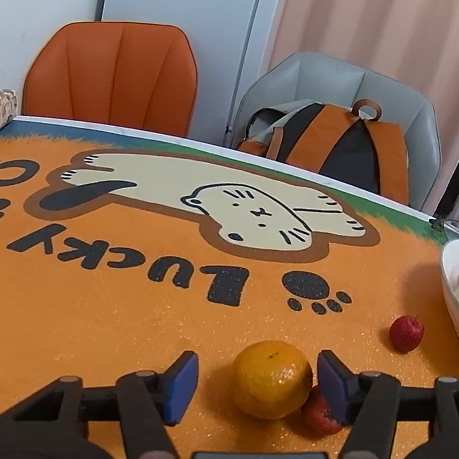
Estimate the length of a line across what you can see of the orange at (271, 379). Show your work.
Physical size ~ 3.7 cm
Edge pixels: (269, 421), (273, 340)
Size in the image = sqrt((273 - 269)**2 + (421 - 340)**2) = 81 px
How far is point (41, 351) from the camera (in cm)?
15.7
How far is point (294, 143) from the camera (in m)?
0.63
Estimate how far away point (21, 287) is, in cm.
18.5
